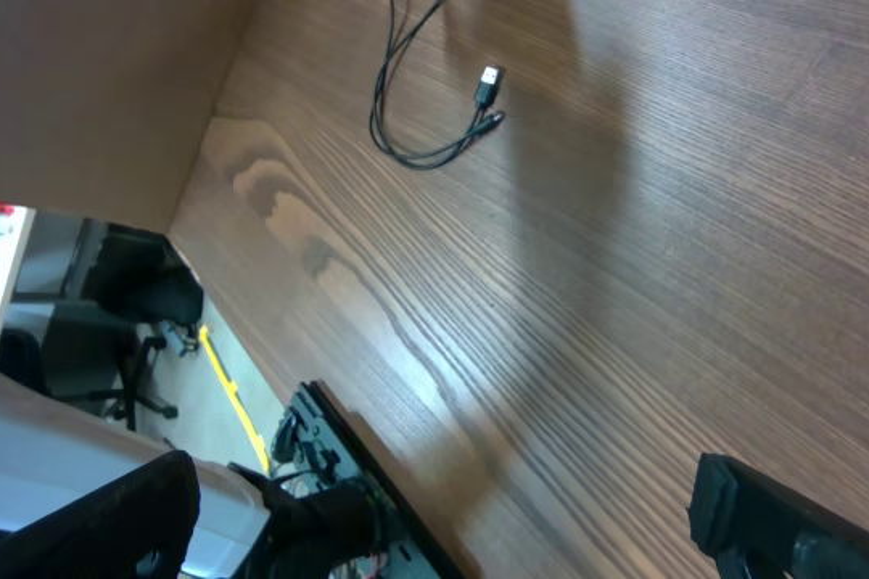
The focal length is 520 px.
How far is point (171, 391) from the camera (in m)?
2.423
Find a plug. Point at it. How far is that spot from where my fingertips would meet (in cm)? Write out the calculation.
Where the fingertips would meet: at (452, 480), depth ≈ 9.5 cm
Plug: at (488, 86), depth ≈ 43.7 cm
Forward = object depth - fingertip depth = 43.7 - 9.5 = 34.2 cm
Right of the fingertips ≈ 3.0 cm
Down from the fingertips ≈ -20.5 cm
Total distance = √(forward² + right² + down²) = √(34.2² + 3.0² + (-20.5)²) = 40.0 cm
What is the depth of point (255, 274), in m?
0.634
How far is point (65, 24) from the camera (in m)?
0.567
